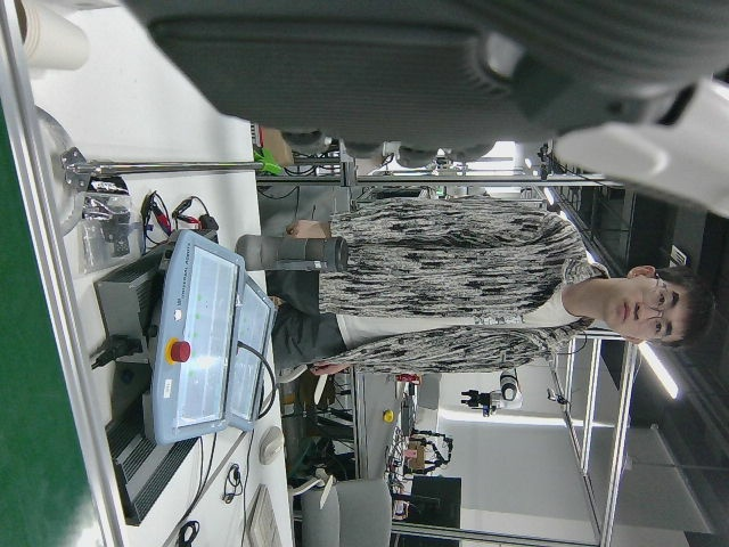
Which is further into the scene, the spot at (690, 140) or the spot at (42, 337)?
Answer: spot at (42, 337)
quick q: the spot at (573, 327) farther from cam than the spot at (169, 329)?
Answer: Yep
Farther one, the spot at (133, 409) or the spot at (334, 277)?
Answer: spot at (334, 277)
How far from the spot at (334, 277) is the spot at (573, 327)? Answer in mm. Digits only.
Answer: 570
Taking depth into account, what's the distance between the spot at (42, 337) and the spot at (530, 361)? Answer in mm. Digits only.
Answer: 1188
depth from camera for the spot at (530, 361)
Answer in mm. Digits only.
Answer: 1295
